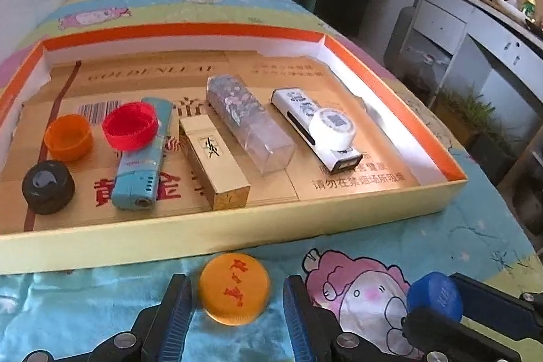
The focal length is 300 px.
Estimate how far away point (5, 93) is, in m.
0.154
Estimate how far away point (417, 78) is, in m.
1.275
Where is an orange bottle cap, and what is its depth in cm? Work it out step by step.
Position in the image: (234, 289)
Opposite edges: (234, 252), (234, 326)
Size in the image = 326 - 252 = 74 px
Physical size: about 3.1 cm
Depth = focal length * physical size / size in the image = 300 * 3.1 / 74 = 12.6 cm
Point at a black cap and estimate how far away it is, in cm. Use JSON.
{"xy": [48, 187], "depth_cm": 13.4}
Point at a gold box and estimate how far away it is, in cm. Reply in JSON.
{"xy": [213, 163], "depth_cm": 14.9}
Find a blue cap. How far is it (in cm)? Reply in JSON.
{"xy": [434, 294], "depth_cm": 10.6}
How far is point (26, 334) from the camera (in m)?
0.098
